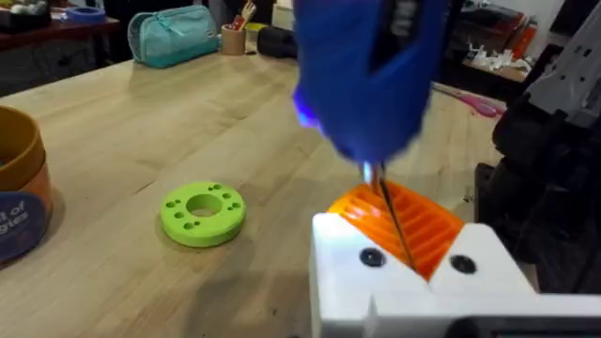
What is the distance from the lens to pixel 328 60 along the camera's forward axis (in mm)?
98

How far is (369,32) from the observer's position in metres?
0.089

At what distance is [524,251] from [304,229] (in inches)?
10.14

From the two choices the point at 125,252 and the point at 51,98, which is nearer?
the point at 125,252

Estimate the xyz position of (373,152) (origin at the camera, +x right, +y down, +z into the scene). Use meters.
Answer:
(0.025, -0.007, 0.112)

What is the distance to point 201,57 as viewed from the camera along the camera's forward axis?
767mm

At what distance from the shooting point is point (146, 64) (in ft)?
2.211

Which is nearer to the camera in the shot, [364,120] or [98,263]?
[364,120]

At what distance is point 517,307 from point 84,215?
0.383 metres

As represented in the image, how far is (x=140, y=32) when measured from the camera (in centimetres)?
64.0

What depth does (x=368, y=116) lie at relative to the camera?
0.102m

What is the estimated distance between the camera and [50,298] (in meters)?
0.277

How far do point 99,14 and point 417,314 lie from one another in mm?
1299

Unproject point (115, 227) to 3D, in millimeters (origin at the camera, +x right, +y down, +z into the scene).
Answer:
(-184, 56, 346)

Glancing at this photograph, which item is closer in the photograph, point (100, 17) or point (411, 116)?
point (411, 116)

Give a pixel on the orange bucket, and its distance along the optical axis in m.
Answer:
[19,195], 0.276 m

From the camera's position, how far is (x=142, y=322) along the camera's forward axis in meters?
0.273

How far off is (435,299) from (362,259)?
29 millimetres
